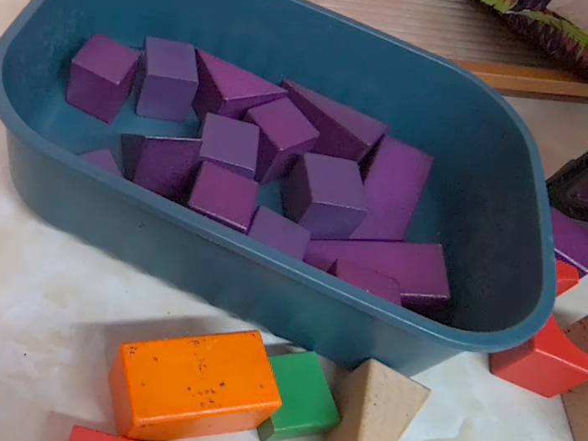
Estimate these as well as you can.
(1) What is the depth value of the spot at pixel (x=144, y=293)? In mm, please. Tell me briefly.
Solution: The spot at pixel (x=144, y=293) sits 252 millimetres from the camera.
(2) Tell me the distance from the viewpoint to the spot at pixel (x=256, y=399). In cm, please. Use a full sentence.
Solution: From where the picture was taken, the spot at pixel (x=256, y=399) is about 21.8 centimetres away.
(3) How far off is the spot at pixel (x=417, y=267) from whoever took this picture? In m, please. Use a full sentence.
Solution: The estimated depth of the spot at pixel (x=417, y=267) from the camera is 0.295 metres.
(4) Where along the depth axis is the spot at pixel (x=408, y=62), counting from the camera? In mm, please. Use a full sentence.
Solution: The z-distance from the camera to the spot at pixel (x=408, y=62) is 327 millimetres.
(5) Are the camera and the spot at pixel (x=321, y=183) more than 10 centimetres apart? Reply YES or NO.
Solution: YES
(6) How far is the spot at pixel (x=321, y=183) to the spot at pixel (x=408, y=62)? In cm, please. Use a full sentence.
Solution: The estimated distance from the spot at pixel (x=408, y=62) to the spot at pixel (x=321, y=183) is 8.2 centimetres.
